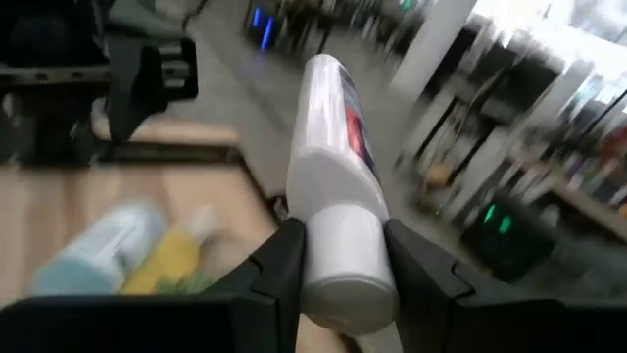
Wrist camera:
Comparing the spot at (131, 271) and the spot at (368, 240), the smaller distance from the camera belongs to the spot at (368, 240).
The scene depth at the spot at (437, 46) is five hundred nineteen centimetres.
Given the spot at (529, 163) and the spot at (505, 130), the farther one from the lens is the spot at (505, 130).
The straight-line distance between the spot at (505, 130) and the spot at (432, 226) is one hundred twelve centimetres.
The spot at (475, 253) lies at roughly two hundred sixty-six centimetres from the camera.
The z-distance from the camera to the spot at (432, 226) is two hundred eighty-two centimetres.
